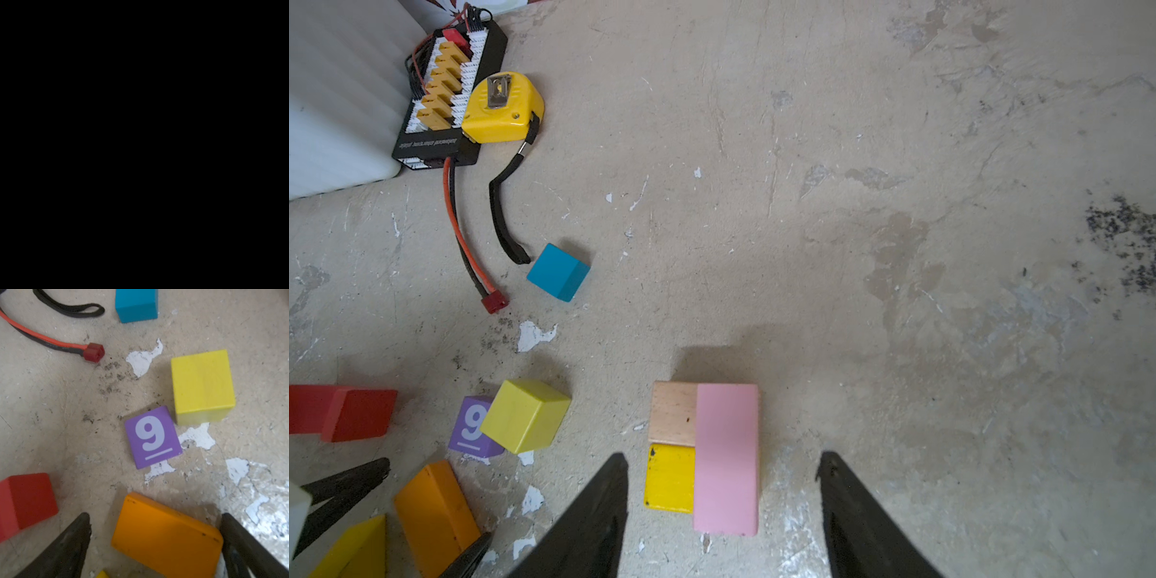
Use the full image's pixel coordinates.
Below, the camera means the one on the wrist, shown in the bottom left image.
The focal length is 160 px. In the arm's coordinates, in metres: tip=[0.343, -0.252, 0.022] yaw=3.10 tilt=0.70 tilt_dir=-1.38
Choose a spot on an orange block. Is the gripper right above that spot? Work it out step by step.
Orange block: pixel (167, 536)
Spot straight below the gripper: (153, 525)
Offset right in the image ≈ 0.008 m
Offset up in the image ≈ -0.004 m
Image right, in the arm's axes = (cos(yaw), sin(yaw)) = (cos(3.10), sin(3.10)) = (-0.999, 0.042)
Image up, in the arm's axes = (-sin(yaw), cos(yaw)) = (-0.042, -0.999)
Move = offset right · image right + offset up · image up = 0.008 · (-0.999, 0.042) + (-0.004) · (-0.042, -0.999) = (-0.008, 0.004) m
New position = tip + move = (0.343, -0.252) + (-0.008, 0.004) = (0.335, -0.248) m
Length of the move = √((-0.008)² + 0.004²) = 0.009 m
Lined up (within 0.02 m)? 0.009 < 0.02, so yes
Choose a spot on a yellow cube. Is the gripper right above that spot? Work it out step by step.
Yellow cube: pixel (201, 387)
Spot straight below the gripper: (153, 525)
Offset right in the image ≈ 0.029 m
Offset up in the image ≈ 0.068 m
Image right, in the arm's axes = (cos(yaw), sin(yaw)) = (cos(3.10), sin(3.10)) = (-0.999, 0.042)
Image up, in the arm's axes = (-sin(yaw), cos(yaw)) = (-0.042, -0.999)
Move = offset right · image right + offset up · image up = 0.029 · (-0.999, 0.042) + 0.068 · (-0.042, -0.999) = (-0.032, -0.067) m
New position = tip + move = (0.343, -0.252) + (-0.032, -0.067) = (0.311, -0.319) m
Length of the move = √((-0.032)² + (-0.067)²) = 0.074 m
Lined up (within 0.02 m)? 0.074 ≥ 0.02, so no
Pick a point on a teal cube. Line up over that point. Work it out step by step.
Teal cube: pixel (136, 303)
Spot straight below the gripper: (153, 525)
Offset right in the image ≈ -0.010 m
Offset up in the image ≈ 0.138 m
Image right, in the arm's axes = (cos(yaw), sin(yaw)) = (cos(3.10), sin(3.10)) = (-0.999, 0.042)
Image up, in the arm's axes = (-sin(yaw), cos(yaw)) = (-0.042, -0.999)
Move = offset right · image right + offset up · image up = -0.010 · (-0.999, 0.042) + 0.138 · (-0.042, -0.999) = (0.004, -0.138) m
New position = tip + move = (0.343, -0.252) + (0.004, -0.138) = (0.347, -0.390) m
Length of the move = √(0.004² + (-0.138)²) = 0.138 m
Lined up already (within 0.02 m)? 0.138 ≥ 0.02, so no
